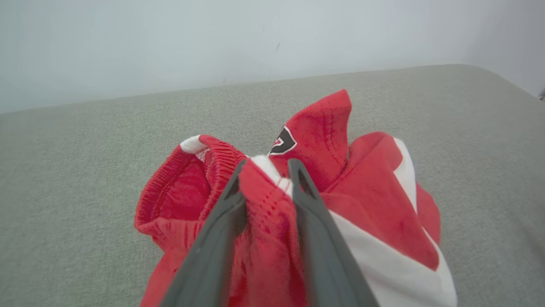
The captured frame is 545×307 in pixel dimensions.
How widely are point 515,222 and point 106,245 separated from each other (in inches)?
14.58

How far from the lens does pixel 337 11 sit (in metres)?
0.479

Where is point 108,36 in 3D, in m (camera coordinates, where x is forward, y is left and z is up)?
(0.385, 0.287, 0.205)

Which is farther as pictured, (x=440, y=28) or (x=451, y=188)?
(x=440, y=28)

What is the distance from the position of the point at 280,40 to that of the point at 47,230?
0.479 metres

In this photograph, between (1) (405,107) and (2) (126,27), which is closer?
(1) (405,107)

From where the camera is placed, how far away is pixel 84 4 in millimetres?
346

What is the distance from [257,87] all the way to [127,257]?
284 millimetres

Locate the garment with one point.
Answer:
(372, 184)

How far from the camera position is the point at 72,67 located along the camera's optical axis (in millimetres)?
397

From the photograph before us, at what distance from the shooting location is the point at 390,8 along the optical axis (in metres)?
0.507

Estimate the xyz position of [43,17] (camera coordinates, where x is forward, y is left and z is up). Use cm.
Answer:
(33.8, 36.7, 21.9)

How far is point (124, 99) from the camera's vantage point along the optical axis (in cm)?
32.0

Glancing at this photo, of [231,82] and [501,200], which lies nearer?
[501,200]

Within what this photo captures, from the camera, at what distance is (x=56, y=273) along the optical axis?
152 mm

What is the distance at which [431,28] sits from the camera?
22.48 inches

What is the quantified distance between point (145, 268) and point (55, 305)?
0.205 feet

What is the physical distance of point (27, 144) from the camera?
0.241 metres
